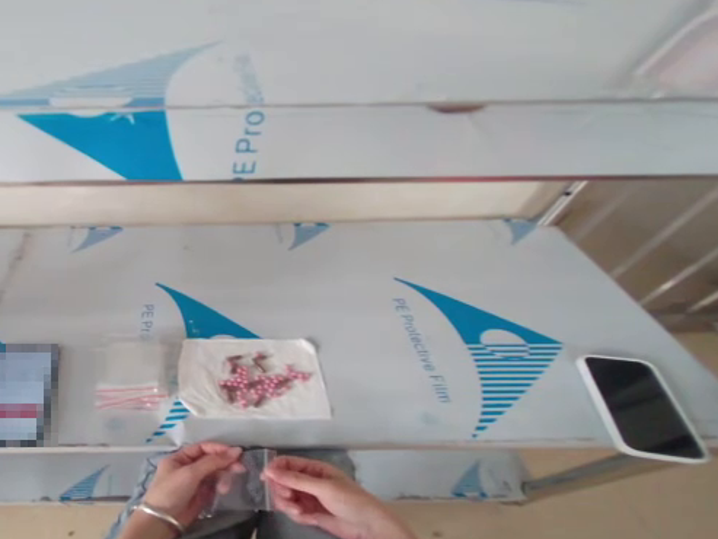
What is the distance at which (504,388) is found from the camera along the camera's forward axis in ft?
2.02

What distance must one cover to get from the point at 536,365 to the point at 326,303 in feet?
0.86

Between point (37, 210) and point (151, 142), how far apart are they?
67.4 centimetres

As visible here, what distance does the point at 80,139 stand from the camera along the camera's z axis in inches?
5.37

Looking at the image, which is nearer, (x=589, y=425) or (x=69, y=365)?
(x=69, y=365)

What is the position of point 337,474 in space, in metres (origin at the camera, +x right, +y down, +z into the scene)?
(-0.020, 0.254, 0.437)

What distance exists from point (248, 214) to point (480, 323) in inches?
16.12

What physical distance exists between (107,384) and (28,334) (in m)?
0.16

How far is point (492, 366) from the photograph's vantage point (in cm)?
64.6

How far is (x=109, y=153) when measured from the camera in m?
0.14

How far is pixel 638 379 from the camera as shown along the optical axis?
691 millimetres

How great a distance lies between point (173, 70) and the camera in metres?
0.17

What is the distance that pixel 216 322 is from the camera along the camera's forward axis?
60.0 cm

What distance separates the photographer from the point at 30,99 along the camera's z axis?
0.13 meters

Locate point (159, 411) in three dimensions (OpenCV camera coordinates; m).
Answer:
(-0.217, 0.214, 0.473)

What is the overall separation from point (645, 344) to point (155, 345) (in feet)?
1.96

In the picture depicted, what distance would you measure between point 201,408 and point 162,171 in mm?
432

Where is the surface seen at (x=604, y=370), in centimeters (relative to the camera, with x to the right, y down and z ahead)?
(26.4, 16.1, 67.5)

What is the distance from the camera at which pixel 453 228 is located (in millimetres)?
901
